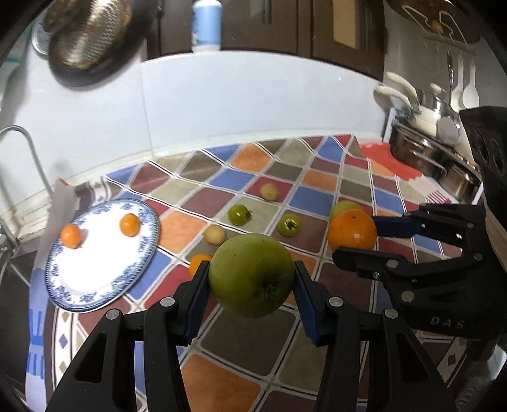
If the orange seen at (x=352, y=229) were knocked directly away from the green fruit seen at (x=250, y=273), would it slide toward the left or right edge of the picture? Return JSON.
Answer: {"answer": "right"}
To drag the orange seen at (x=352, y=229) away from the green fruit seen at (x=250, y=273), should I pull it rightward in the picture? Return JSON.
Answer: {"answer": "yes"}
